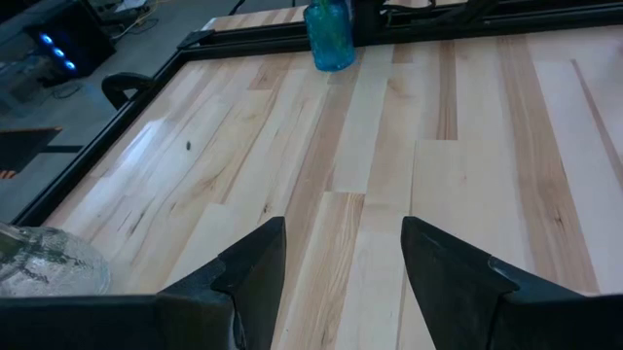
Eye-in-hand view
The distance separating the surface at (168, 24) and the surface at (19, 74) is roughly 140cm.
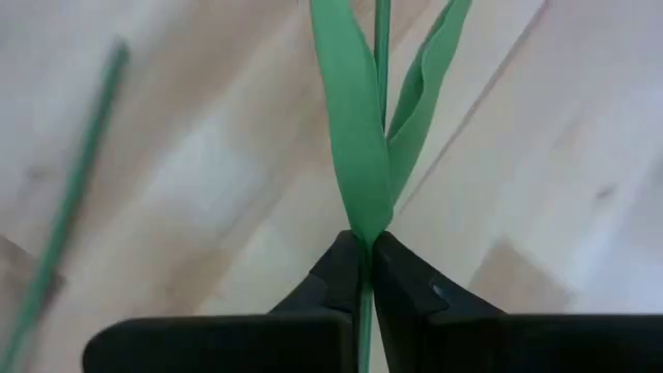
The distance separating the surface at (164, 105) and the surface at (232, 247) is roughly 6cm.
